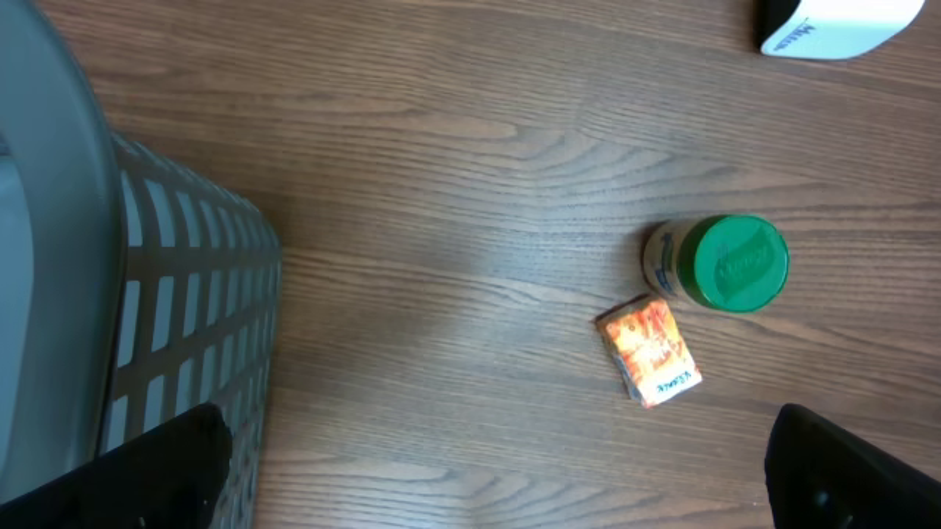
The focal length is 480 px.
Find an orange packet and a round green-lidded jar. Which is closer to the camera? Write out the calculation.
Orange packet: at (638, 329), depth ~ 36.5 cm
Round green-lidded jar: at (716, 257), depth ~ 30.9 cm
Comparison: 30.9 < 36.5
Closer: round green-lidded jar
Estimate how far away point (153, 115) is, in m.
0.364
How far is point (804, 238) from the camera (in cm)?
39.9
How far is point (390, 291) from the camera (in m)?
0.382
